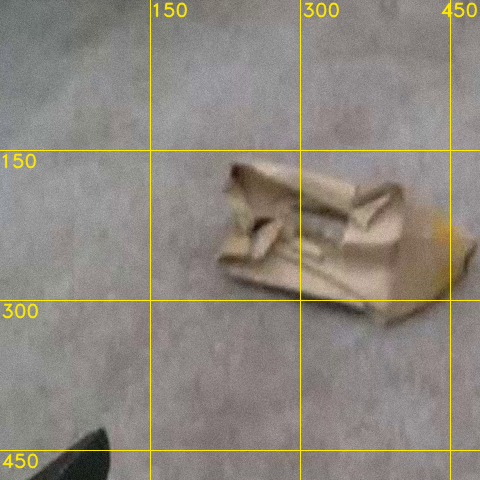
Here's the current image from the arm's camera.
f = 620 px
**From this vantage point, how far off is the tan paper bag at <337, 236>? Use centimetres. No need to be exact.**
around 41 cm

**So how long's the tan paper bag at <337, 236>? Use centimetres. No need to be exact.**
around 17 cm

